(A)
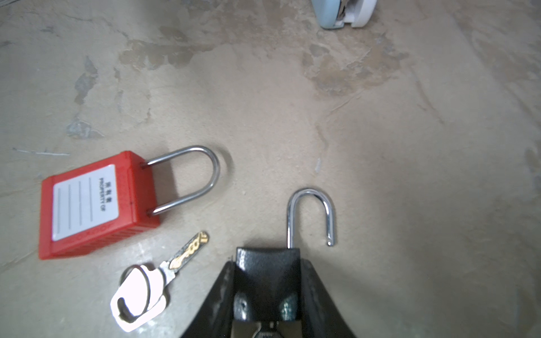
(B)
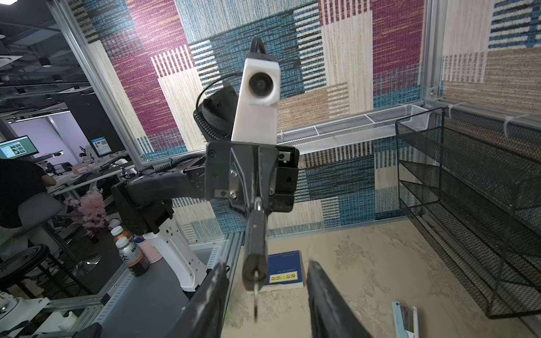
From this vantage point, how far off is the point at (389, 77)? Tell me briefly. About 0.587 metres from the camera.
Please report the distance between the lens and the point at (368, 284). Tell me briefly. Close to 0.549 metres.
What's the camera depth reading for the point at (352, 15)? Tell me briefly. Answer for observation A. It's about 0.145 metres away.
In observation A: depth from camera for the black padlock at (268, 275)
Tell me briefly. Somewhere near 0.087 metres.
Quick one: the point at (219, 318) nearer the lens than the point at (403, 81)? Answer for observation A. Yes
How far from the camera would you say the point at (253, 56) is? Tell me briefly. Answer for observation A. 0.147 metres, roughly.
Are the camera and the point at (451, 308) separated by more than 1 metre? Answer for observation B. No
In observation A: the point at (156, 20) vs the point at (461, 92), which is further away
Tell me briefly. The point at (156, 20) lies farther out.
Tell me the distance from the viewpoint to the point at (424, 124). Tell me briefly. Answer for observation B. Estimated at 0.539 metres.
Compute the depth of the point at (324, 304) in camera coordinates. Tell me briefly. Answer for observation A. The camera is 0.067 metres from the point at (324, 304).
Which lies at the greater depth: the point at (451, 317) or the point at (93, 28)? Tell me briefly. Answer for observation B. I'd go with the point at (93, 28).
